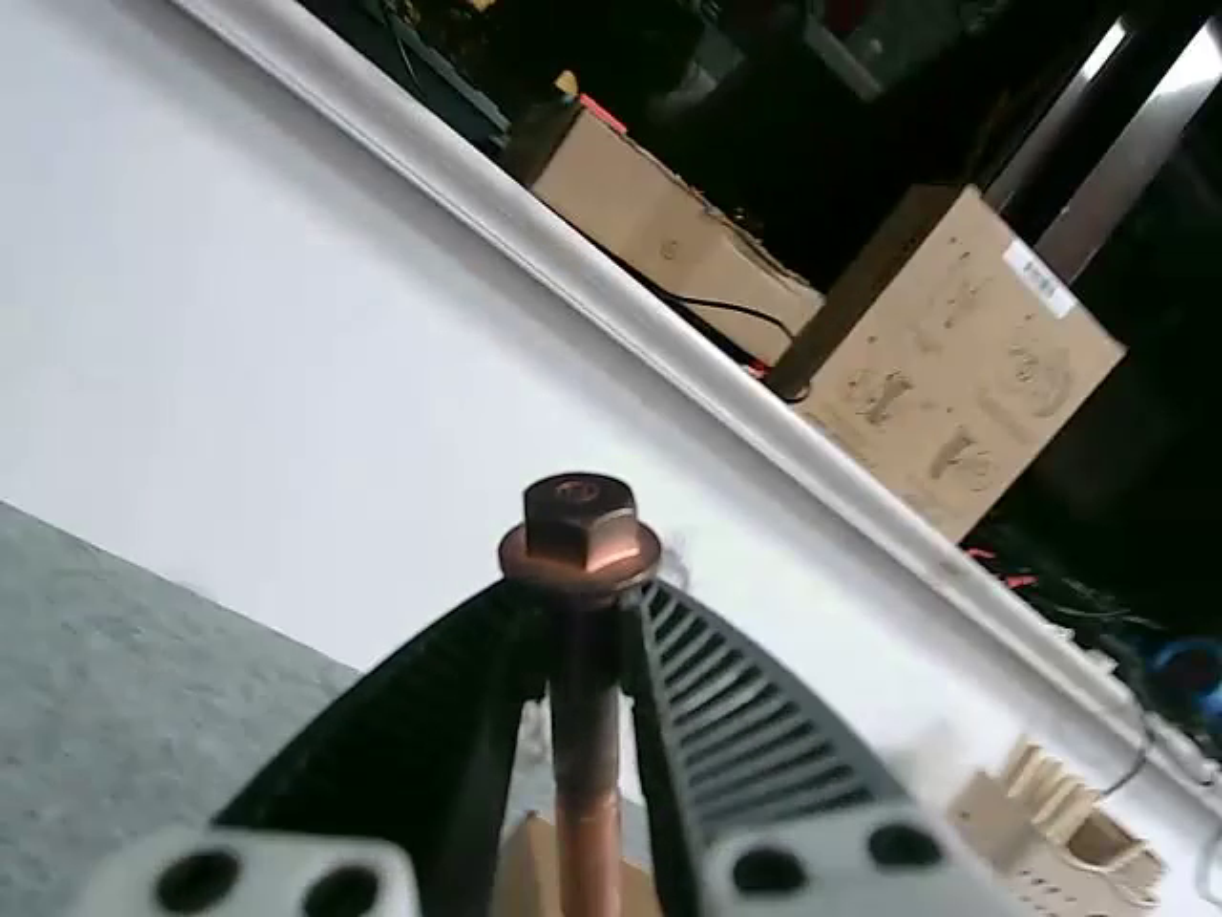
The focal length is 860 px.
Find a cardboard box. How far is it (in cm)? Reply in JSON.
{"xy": [961, 354], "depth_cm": 57.2}
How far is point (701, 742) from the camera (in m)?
0.09
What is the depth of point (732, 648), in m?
0.10
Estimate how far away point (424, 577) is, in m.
0.48
